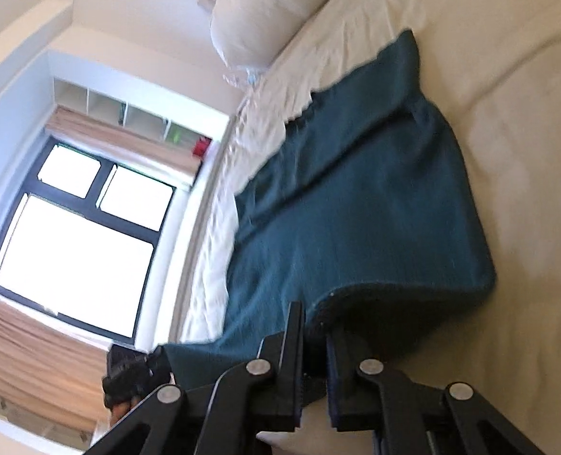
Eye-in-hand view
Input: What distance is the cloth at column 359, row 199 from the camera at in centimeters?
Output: 27.9 cm
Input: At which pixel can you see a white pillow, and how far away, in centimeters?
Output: column 262, row 12, 98.9 cm
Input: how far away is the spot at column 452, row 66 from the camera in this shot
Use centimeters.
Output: 22.0 cm
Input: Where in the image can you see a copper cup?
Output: copper cup not found
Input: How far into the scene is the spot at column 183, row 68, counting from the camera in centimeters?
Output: 202.5 cm
